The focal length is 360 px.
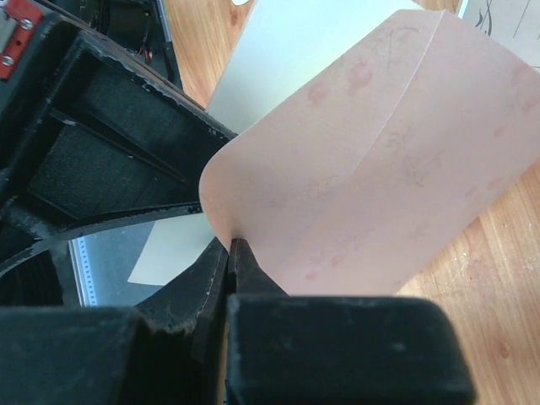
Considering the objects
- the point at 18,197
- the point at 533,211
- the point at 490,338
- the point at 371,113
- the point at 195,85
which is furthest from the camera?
the point at 195,85

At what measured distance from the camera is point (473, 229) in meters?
0.25

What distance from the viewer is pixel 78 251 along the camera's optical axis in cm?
80.5

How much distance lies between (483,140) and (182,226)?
0.13 m

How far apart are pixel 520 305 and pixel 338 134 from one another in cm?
18.4

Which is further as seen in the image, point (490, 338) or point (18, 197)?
point (490, 338)

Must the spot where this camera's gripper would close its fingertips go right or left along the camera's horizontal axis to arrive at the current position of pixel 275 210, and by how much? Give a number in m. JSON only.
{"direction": "right", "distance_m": 0.018}

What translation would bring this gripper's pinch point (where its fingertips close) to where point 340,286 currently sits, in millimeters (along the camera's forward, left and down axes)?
(23, -49, 22)

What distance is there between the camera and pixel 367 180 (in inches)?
5.84

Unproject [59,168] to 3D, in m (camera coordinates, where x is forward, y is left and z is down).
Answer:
(0.116, 0.070, -0.011)

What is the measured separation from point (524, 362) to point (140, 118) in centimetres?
26.4

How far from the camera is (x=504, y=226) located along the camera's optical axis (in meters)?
0.23

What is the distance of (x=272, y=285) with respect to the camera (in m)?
0.09

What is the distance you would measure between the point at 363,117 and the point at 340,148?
0.01 metres

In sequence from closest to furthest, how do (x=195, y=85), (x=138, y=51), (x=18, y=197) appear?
(x=18, y=197) → (x=195, y=85) → (x=138, y=51)

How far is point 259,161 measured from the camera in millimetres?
128

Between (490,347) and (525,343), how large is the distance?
2.0 centimetres

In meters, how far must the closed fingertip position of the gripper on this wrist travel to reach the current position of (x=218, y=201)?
0.03

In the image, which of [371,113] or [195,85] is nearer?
[371,113]

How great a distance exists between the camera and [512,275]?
233 millimetres

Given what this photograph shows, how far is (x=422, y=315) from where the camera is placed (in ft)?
0.11

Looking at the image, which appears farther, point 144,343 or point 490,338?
point 490,338

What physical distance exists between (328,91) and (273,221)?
0.05m

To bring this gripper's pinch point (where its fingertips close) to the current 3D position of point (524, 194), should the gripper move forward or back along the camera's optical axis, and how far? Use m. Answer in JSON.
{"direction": "forward", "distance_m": 0.077}

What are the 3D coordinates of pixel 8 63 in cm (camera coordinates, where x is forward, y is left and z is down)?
(8.3, 6.4, -3.4)

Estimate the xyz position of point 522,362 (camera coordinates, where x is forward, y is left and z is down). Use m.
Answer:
(0.234, -0.156, 0.099)

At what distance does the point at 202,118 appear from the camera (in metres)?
0.12
